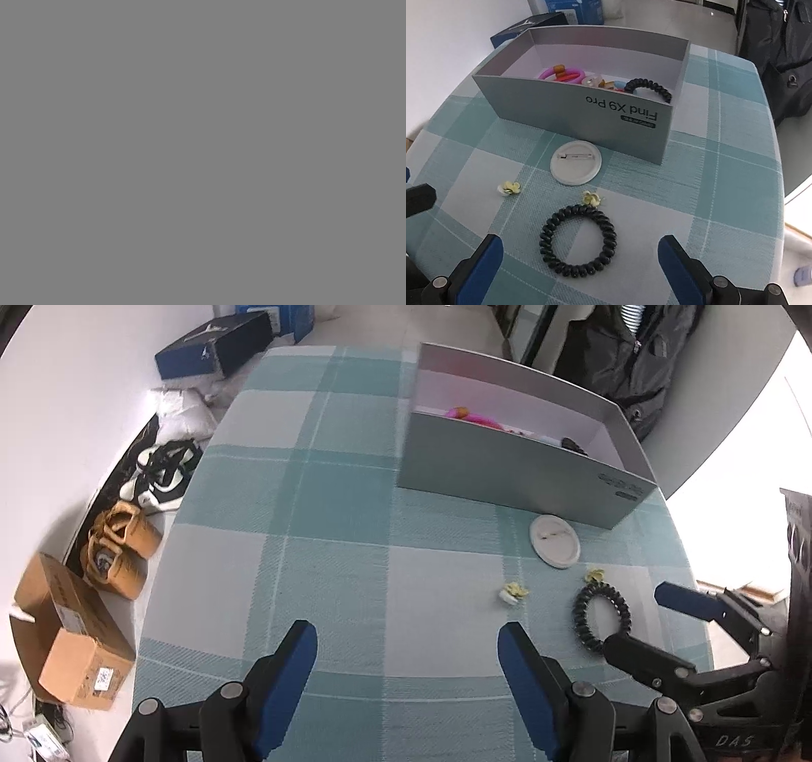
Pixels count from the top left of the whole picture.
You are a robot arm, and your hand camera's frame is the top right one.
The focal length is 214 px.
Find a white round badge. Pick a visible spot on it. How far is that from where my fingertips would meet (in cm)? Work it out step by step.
Where the fingertips would meet: pixel (583, 236), depth ≈ 12.9 cm
White round badge: pixel (575, 161), depth ≈ 17.2 cm
Ahead = object depth - fingertip depth = 17.2 - 12.9 = 4.3 cm
Right of the fingertips ≈ -0.6 cm
Down from the fingertips ≈ -4.9 cm
Total distance = sqrt(ahead^2 + right^2 + down^2) = sqrt(4.3^2 + (-0.6)^2 + (-4.9)^2) = 6.5 cm
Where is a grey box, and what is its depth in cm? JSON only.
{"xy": [576, 111], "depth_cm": 15.0}
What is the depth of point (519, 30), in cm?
79.7
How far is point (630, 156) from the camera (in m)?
0.17
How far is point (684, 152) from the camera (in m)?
0.16
